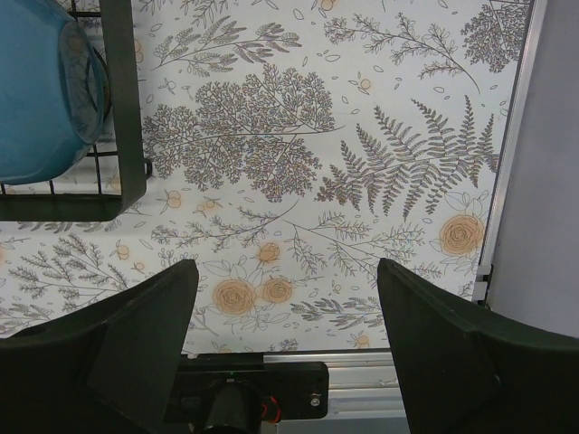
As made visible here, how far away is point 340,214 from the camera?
309 mm

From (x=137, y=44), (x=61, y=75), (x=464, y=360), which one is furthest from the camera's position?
(x=137, y=44)

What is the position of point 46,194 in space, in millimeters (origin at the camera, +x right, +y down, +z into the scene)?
(-185, -20, 267)

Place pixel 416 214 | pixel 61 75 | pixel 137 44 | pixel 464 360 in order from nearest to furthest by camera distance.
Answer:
pixel 464 360 < pixel 61 75 < pixel 137 44 < pixel 416 214

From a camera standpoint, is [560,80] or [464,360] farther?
[560,80]

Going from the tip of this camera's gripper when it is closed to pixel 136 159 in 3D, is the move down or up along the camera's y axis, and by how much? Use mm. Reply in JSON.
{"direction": "up", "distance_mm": 62}

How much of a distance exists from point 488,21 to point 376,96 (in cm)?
9.6

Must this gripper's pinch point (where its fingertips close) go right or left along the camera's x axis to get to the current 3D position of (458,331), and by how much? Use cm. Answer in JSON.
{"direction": "right", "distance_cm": 3.9}

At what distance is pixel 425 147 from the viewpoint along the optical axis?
0.958ft

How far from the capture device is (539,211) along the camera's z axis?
0.30m

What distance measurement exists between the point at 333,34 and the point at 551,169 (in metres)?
0.21

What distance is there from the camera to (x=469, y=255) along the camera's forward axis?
0.33m

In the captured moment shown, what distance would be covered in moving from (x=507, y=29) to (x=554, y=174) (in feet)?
0.39

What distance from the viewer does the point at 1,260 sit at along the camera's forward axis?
311mm

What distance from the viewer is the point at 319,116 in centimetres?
28.0

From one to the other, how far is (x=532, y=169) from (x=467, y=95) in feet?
0.30

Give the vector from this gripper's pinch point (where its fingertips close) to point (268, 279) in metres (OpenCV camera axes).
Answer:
(-0.019, 0.035, 0.179)

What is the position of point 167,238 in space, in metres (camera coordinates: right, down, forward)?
(-0.107, 0.015, 0.310)

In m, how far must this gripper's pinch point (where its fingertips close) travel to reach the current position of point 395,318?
0.05

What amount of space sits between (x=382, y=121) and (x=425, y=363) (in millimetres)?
224

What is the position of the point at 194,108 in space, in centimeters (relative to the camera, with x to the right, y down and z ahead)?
(-7.4, -8.7, 27.5)

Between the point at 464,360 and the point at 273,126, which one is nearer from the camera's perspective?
the point at 464,360

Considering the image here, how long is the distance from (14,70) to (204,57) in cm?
12.8

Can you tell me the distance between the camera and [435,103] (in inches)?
11.03

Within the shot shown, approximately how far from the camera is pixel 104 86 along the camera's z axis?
0.819 ft

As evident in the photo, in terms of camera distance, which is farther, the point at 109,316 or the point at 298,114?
the point at 298,114

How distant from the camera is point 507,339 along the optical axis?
0.07 m
